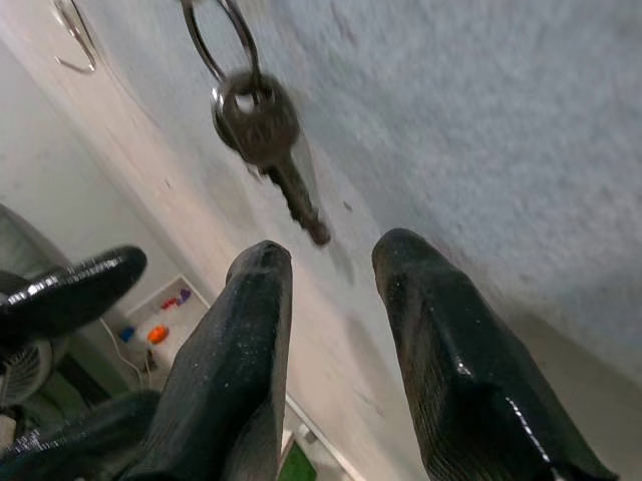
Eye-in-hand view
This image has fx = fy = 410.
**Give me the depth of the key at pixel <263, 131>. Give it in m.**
about 0.109 metres

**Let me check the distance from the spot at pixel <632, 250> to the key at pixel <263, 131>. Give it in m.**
about 0.084 metres

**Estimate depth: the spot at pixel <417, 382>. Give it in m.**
about 0.077 metres

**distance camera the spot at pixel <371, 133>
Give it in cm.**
about 9.6 centimetres

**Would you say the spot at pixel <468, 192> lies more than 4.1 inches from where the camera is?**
no

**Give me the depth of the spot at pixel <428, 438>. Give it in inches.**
about 2.8 inches

